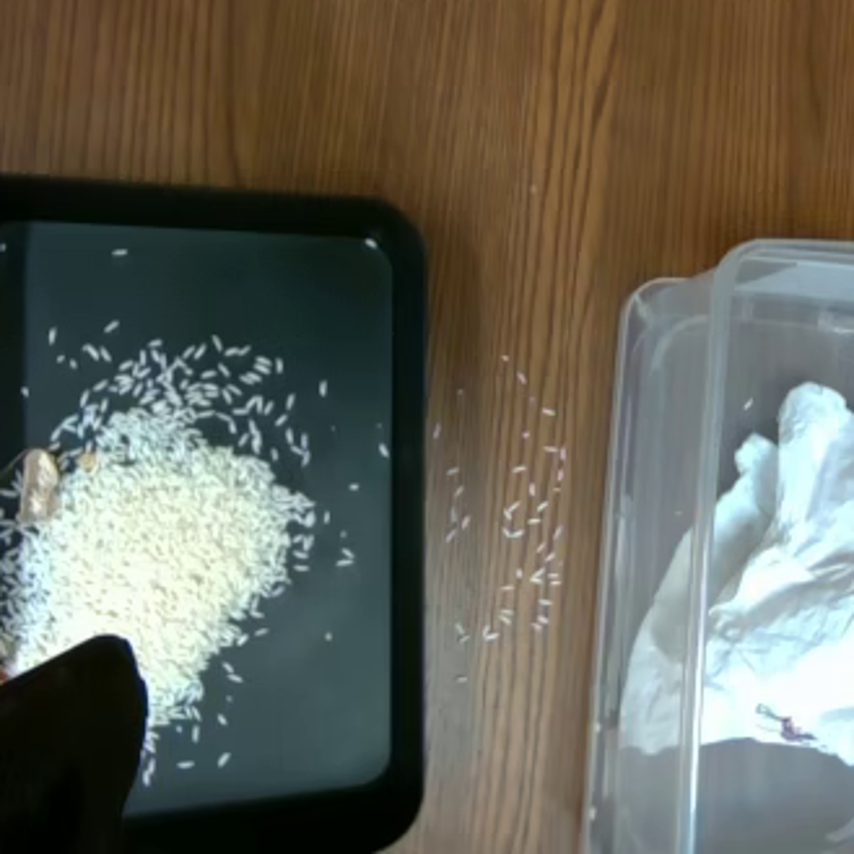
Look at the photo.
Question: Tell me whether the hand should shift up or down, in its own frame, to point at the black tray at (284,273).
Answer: down

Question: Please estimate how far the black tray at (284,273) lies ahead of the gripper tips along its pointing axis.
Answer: roughly 28.7 centimetres

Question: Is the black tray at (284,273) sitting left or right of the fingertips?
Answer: left

